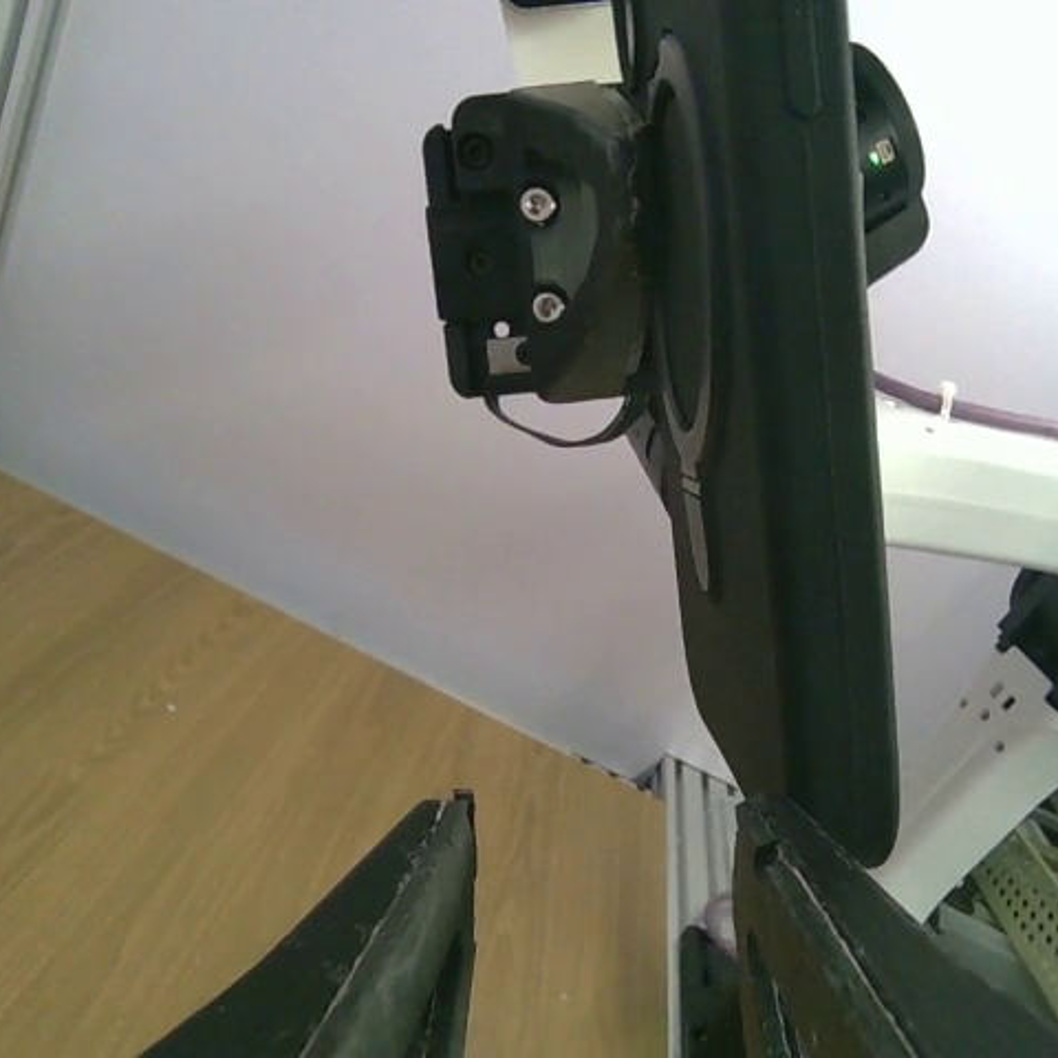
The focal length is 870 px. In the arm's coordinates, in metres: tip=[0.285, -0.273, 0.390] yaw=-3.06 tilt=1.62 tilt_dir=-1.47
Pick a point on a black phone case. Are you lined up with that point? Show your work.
Black phone case: at (741, 82)
Going straight down, the gripper lands at: (605, 848)
Offset right in the image ≈ -0.024 m (measured in the arm's xy plane; from this camera angle, the point appears right of the landing spot)
Offset up in the image ≈ 0.013 m
Image right, in the arm's axes = (cos(yaw), sin(yaw)) = (cos(-3.06), sin(-3.06)) = (-0.997, -0.082)
Image up, in the arm's axes = (-sin(yaw), cos(yaw)) = (0.082, -0.997)
Move = offset right × image right + offset up × image up = -0.024 × (-0.997, -0.082) + 0.013 × (0.082, -0.997) = (0.025, -0.011) m
Goal = tip + move = (0.285, -0.273) + (0.025, -0.011) = (0.310, -0.284) m
Distance to move = √(0.025² + (-0.011)²) = 0.027 m
Lined up (within 0.02 m)? 0.027 ≥ 0.02, so no
